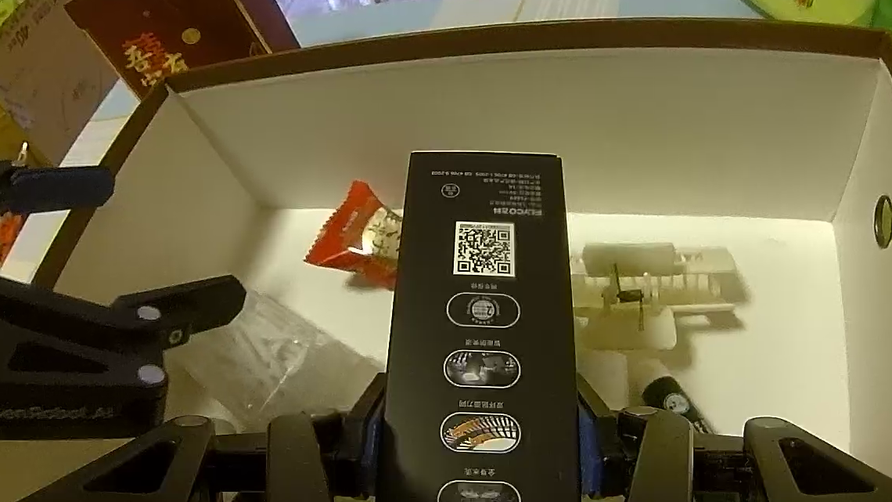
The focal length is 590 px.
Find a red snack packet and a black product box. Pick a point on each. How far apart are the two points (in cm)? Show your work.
Red snack packet: at (359, 238), depth: about 27.7 cm
Black product box: at (480, 412), depth: about 11.2 cm
Offset in the image plane: about 6.7 cm
Depth offset = 27.7 - 11.2 = 16.5 cm
Straight-line distance = sqrt(offset in the image plane^2 + depth offset^2) = sqrt(6.7^2 + 16.5^2) = 17.8 cm
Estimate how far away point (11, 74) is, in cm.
80.4
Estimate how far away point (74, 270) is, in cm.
22.4
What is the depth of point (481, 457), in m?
0.11
